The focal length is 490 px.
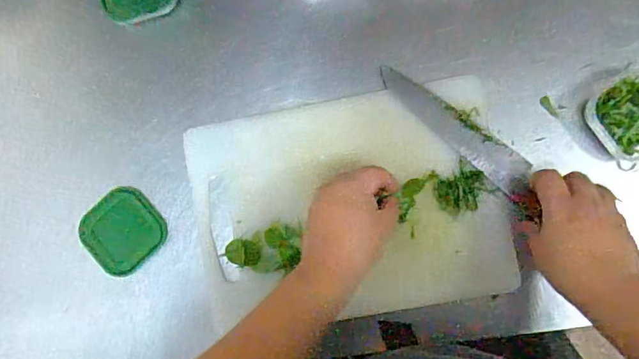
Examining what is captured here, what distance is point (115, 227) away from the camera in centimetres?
56.6

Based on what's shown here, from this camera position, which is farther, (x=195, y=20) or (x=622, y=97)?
(x=195, y=20)

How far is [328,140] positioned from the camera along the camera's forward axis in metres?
0.57

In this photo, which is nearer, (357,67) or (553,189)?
(553,189)

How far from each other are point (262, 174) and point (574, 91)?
35.9 centimetres

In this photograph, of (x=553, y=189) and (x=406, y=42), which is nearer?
(x=553, y=189)

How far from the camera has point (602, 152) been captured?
1.729ft

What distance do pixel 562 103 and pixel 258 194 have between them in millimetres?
354

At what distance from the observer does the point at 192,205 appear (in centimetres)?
57.3

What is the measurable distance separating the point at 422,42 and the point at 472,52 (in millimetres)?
58

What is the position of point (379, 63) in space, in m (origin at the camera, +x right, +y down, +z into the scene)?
(0.071, -0.137, 0.581)

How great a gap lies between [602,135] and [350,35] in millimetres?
296

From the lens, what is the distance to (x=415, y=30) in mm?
573

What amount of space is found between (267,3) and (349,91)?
14.4 cm

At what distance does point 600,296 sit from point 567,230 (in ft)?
0.21

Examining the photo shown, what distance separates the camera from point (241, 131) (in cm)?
56.5

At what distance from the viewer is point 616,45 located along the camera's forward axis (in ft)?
1.77

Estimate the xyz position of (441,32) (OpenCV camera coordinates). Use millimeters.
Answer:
(141, -169, 566)

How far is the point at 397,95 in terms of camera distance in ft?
1.86

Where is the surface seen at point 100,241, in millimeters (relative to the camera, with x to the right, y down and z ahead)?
(-253, 72, 566)

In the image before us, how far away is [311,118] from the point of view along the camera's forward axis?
0.57 meters
